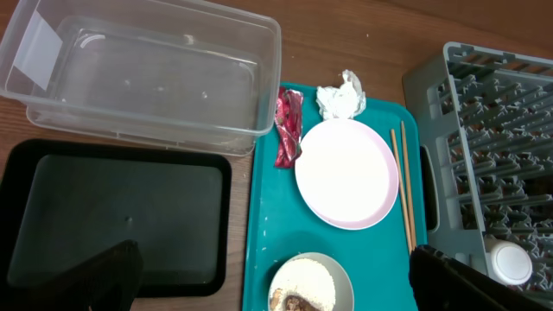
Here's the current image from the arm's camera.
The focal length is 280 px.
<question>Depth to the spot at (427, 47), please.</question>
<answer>Looks like 0.620 m.</answer>
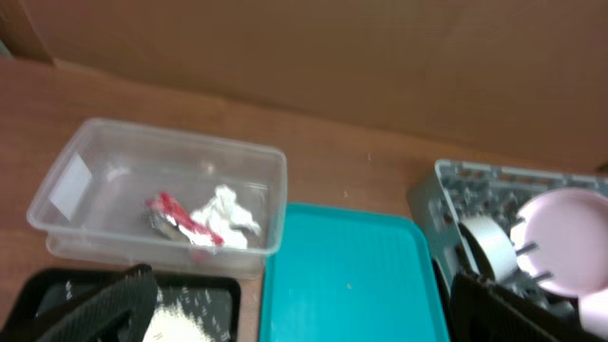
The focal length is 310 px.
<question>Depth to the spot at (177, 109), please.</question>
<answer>Looks like 0.658 m.</answer>
